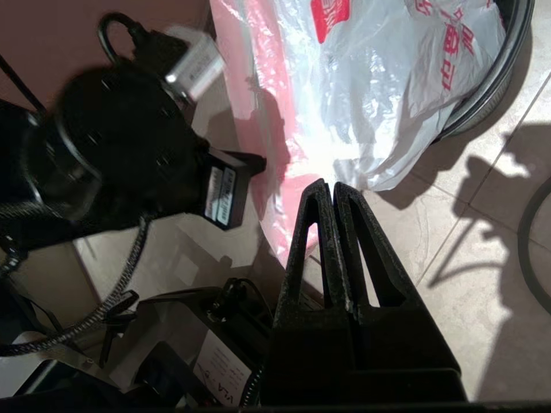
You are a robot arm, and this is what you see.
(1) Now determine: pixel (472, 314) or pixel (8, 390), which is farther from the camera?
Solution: Pixel (472, 314)
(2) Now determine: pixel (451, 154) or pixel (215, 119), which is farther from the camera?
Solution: Pixel (215, 119)
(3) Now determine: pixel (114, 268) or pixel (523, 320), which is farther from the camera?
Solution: Pixel (114, 268)
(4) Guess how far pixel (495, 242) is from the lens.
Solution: 51.9 cm
